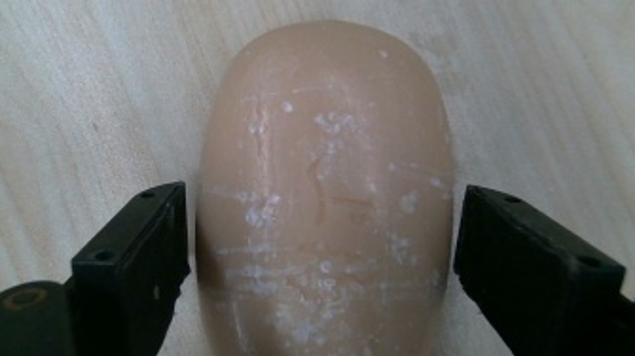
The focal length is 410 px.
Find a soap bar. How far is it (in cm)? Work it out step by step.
Position in the image: (325, 201)
Endpoints: (198, 213), (450, 213)
Span in the image = 450 - 198 = 252 px
Physical span: about 4.7 cm
Distance from the camera = focal length * physical span / span in the image = 410 * 4.7 / 252 = 7.6 cm
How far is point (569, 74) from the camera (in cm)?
11.0
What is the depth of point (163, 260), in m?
0.078
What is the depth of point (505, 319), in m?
0.078
